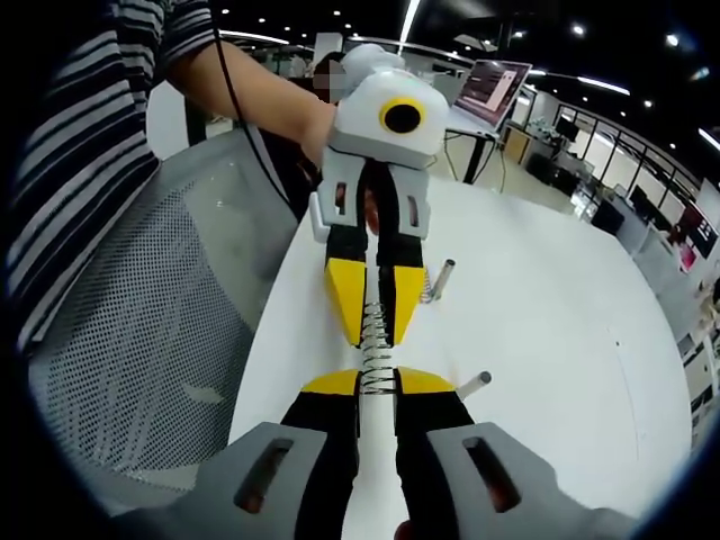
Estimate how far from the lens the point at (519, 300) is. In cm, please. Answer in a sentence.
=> The camera is 30.0 cm from the point at (519, 300).
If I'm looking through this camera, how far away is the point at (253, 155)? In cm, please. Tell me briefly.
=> Close to 27.1 cm.
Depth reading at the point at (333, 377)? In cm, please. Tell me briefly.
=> About 9.8 cm.
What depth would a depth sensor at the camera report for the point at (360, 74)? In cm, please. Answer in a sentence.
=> That's 11.8 cm.
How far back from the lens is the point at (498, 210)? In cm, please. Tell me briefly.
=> Estimated at 50.6 cm.
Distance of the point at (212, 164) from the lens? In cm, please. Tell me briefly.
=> 21.4 cm.
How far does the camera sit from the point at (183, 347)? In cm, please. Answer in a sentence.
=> I'd say 15.9 cm.
